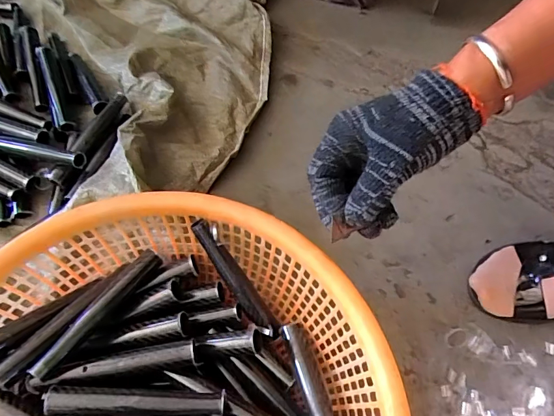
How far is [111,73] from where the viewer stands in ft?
1.887

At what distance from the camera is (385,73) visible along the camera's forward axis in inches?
24.46

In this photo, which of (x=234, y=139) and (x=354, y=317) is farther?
(x=234, y=139)

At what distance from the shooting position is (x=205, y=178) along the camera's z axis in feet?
1.708

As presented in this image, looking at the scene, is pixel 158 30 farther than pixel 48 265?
Yes

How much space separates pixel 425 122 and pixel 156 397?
1.002 feet

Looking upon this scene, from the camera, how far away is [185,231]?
1.357ft

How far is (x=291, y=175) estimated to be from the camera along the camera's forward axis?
0.543 meters

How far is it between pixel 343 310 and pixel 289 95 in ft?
1.166

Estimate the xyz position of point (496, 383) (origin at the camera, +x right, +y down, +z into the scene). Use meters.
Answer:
(0.222, 0.178, 0.411)

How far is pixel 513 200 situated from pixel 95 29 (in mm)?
638

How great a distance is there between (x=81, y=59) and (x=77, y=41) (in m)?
0.028

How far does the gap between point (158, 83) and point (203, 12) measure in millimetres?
192

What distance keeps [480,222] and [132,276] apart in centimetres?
41.3

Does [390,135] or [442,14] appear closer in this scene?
[390,135]

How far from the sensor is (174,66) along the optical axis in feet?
1.960

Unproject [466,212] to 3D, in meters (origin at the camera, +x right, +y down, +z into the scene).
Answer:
(0.241, 0.005, 0.514)

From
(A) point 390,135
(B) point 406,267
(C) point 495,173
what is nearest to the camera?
(A) point 390,135

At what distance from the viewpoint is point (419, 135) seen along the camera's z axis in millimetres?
270

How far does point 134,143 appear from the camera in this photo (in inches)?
18.29

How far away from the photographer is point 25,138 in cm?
51.0

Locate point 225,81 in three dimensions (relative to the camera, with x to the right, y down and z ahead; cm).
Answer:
(-7.5, -18.3, 58.6)

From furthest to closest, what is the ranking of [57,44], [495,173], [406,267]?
1. [57,44]
2. [495,173]
3. [406,267]
